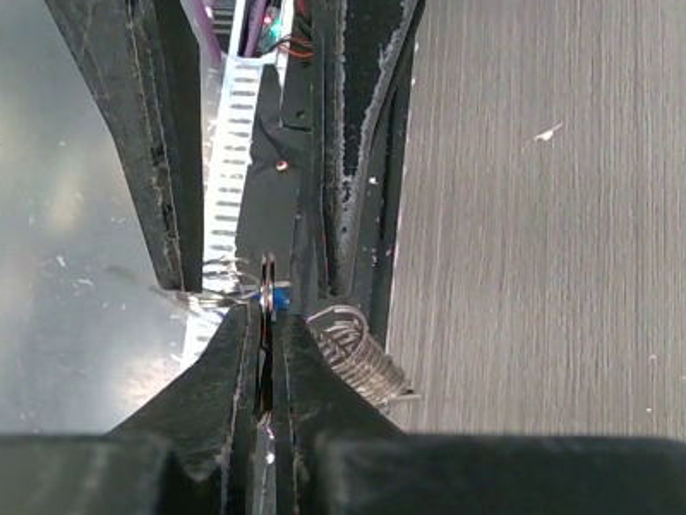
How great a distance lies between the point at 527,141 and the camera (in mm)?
493

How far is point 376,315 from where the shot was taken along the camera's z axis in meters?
0.469

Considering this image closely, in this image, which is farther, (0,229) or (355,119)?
(0,229)

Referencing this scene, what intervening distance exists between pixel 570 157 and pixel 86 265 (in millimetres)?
355

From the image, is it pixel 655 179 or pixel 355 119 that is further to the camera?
pixel 655 179

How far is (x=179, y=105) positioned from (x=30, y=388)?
39.9cm

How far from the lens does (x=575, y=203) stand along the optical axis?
0.483 metres

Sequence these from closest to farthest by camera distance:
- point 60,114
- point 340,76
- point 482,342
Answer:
point 340,76
point 482,342
point 60,114

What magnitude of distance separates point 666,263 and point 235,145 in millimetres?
310

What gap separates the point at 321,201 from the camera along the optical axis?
0.132 metres

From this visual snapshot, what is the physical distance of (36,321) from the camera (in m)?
0.467

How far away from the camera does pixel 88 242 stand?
1.568ft

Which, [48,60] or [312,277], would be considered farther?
[48,60]

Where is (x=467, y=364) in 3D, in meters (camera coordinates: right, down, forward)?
(0.082, 0.072, 0.461)

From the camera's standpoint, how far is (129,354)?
462 millimetres

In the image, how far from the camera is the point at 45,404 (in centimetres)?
45.5

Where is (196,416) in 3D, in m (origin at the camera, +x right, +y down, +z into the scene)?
(-0.019, 0.020, 0.084)

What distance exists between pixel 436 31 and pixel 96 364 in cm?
35.0

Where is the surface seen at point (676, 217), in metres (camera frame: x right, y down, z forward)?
(0.227, -0.028, 0.480)

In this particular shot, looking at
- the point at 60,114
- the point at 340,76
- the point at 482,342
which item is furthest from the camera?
the point at 60,114

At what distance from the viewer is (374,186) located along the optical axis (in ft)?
1.599

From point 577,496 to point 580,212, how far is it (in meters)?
0.474

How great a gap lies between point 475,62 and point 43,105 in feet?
1.090
